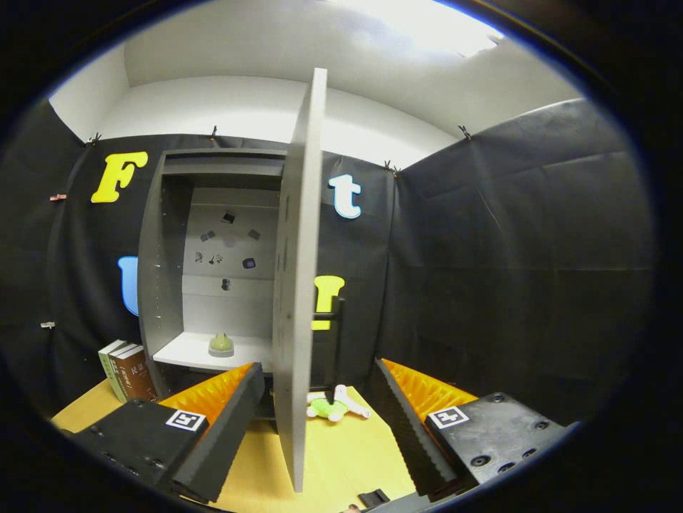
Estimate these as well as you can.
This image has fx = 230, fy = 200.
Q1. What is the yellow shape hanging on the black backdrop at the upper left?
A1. A letter F

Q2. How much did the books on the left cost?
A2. Can't tell from the photo

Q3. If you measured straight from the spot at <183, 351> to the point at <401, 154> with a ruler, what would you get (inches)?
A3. 70.2 inches

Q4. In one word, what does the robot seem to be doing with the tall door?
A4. Opening

